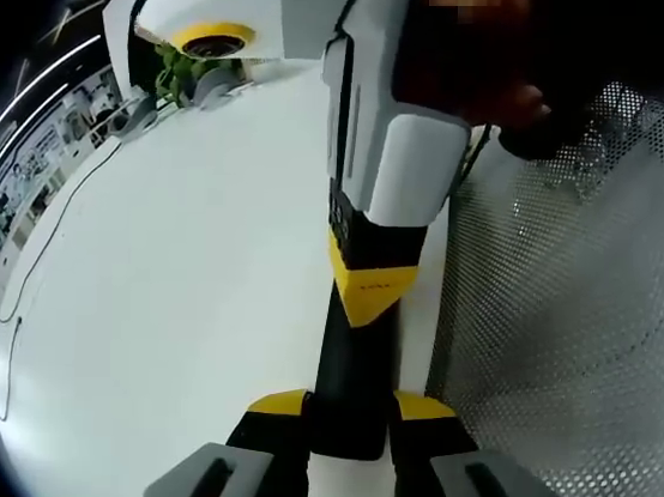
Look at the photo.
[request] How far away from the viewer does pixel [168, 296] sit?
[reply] 167mm.
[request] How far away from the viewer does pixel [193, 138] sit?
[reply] 349mm.
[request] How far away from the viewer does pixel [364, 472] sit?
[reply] 91mm.
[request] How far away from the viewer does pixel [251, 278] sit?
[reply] 170mm.
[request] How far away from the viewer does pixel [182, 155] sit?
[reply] 314mm.
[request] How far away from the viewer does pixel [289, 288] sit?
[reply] 163mm.
